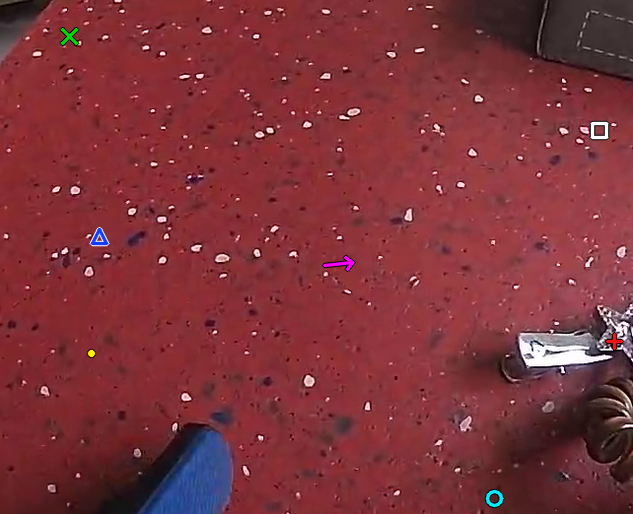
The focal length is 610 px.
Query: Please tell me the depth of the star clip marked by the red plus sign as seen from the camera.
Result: 12.0 cm
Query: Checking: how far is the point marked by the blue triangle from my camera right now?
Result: 16.5 cm
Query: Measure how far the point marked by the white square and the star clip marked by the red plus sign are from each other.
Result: 7.4 cm
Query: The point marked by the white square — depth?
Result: 16.4 cm
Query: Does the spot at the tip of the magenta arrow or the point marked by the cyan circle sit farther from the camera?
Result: the spot at the tip of the magenta arrow
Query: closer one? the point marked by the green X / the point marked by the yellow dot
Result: the point marked by the yellow dot
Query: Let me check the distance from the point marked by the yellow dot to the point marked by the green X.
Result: 13.7 cm
